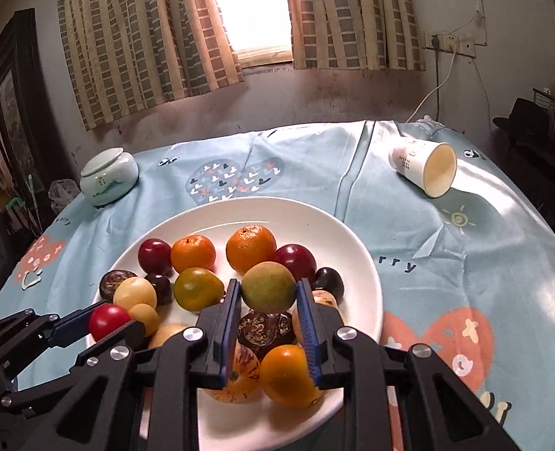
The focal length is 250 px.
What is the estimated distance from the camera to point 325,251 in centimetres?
23.0

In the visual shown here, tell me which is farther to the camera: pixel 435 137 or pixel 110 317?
pixel 435 137

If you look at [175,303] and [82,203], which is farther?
[82,203]

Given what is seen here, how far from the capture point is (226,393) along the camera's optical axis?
12.3 cm

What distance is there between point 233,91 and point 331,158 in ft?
2.347

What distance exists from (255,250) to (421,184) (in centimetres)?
21.8

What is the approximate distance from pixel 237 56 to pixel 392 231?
0.903 meters

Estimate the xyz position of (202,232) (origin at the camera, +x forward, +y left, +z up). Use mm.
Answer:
(281, 86, -8)

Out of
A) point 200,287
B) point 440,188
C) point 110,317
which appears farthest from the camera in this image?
point 440,188

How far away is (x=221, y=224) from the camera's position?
284 millimetres

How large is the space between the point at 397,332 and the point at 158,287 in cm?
20.6

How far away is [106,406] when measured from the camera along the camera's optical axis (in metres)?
0.040

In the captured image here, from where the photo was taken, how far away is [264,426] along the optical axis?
119mm

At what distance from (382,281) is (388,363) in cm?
14.9

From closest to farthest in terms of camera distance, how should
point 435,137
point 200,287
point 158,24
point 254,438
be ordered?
1. point 254,438
2. point 200,287
3. point 435,137
4. point 158,24

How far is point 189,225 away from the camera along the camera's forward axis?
0.918 feet

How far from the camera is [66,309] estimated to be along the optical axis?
0.731 feet

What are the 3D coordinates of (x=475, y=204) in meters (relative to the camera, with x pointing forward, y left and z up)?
(0.240, -0.248, 0.026)

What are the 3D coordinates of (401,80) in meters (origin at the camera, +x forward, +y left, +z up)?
(0.769, -0.486, 0.558)

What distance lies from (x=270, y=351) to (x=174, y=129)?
3.708 ft

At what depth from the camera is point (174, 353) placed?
0.065 metres

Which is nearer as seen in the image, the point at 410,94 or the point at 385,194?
the point at 385,194

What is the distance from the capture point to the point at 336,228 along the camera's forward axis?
22.7cm
